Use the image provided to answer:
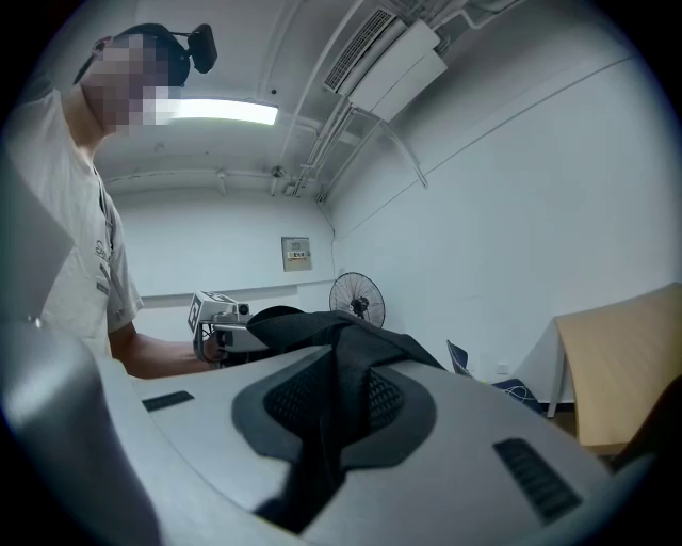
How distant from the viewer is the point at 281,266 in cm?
229.0

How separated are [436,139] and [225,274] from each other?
2.871 meters

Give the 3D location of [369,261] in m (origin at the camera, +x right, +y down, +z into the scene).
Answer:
(0.355, -0.083, 2.064)

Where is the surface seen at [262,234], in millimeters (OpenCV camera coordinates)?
(-1193, -513, 2242)

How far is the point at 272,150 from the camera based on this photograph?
1.743 meters

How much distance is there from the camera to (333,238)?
281.1cm

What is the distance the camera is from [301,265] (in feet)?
7.988

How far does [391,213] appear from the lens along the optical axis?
170.5 centimetres

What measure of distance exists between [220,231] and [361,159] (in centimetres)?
227.7

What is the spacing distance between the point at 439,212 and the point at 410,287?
2.510 ft

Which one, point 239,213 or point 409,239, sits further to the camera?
point 239,213

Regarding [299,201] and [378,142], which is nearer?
[378,142]

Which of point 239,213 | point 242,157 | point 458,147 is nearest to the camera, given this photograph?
point 458,147

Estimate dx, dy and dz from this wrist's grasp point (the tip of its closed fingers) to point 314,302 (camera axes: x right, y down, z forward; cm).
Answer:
(-41.3, 47.7, 232.6)

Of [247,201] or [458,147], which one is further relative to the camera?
[247,201]

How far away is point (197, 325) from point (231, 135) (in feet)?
7.539

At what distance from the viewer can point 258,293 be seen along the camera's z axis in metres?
2.094

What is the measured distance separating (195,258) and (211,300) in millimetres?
2315

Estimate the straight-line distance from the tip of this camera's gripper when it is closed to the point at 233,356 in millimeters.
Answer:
175

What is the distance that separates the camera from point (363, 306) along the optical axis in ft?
5.849

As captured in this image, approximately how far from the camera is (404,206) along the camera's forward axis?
1552 millimetres

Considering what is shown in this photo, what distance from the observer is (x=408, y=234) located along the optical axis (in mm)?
1538

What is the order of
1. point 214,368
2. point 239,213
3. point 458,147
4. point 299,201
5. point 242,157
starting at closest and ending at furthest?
point 214,368, point 458,147, point 242,157, point 239,213, point 299,201

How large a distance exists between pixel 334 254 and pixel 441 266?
184.5cm

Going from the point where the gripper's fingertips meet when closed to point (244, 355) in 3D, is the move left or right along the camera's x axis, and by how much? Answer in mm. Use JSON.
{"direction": "left", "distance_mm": 121}

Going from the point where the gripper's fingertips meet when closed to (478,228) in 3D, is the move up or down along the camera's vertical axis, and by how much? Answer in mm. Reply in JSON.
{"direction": "up", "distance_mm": 350}

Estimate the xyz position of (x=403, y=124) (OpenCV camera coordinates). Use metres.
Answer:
(0.699, -1.642, 1.394)
